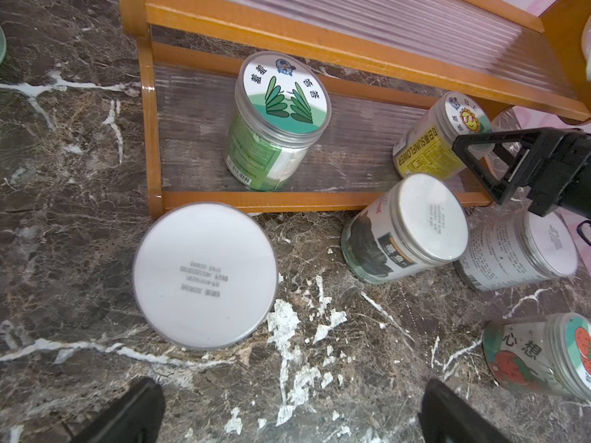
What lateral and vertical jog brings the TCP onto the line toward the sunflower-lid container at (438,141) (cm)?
17.5 to the right / 4.2 up
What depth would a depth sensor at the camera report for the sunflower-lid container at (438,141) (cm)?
31.6
